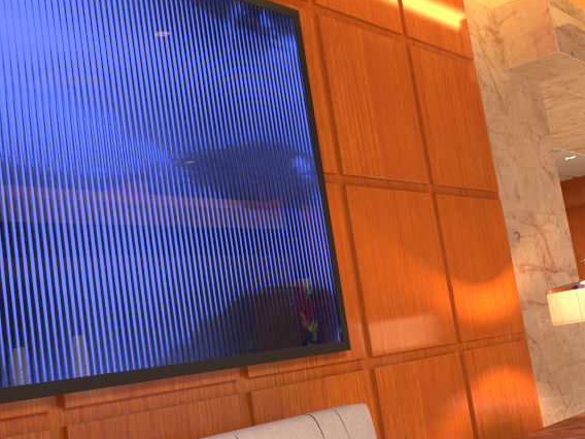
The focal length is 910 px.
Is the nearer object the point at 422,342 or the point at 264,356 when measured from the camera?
the point at 264,356

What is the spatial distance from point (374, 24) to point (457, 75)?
32.5 inches

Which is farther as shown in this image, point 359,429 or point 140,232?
point 359,429

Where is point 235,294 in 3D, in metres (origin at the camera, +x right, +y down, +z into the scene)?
(-0.20, 0.26, 3.22)

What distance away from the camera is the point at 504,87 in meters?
5.72

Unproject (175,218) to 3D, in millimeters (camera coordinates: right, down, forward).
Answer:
(-391, -2, 3067)

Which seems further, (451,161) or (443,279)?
(451,161)

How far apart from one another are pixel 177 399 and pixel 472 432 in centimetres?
192

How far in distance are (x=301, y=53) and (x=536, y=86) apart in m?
2.82

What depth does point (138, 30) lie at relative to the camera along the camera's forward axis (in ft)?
10.2

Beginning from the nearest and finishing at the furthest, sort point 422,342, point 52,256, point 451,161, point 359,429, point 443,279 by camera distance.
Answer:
point 52,256 < point 359,429 < point 422,342 < point 443,279 < point 451,161

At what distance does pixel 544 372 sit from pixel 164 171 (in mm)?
3098

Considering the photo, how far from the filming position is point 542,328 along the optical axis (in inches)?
212

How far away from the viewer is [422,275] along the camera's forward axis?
4.36 metres

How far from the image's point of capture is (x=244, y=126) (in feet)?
11.3

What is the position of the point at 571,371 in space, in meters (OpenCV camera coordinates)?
(1.71, 0.93, 5.59)

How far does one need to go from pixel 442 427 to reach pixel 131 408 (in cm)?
184

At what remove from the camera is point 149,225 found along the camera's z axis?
2.97 metres

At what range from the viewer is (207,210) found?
3197 millimetres

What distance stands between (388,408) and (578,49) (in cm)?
311

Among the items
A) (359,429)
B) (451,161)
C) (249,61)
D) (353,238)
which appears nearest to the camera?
(359,429)

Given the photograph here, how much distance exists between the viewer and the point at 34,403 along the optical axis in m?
2.56

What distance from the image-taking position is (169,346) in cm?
293
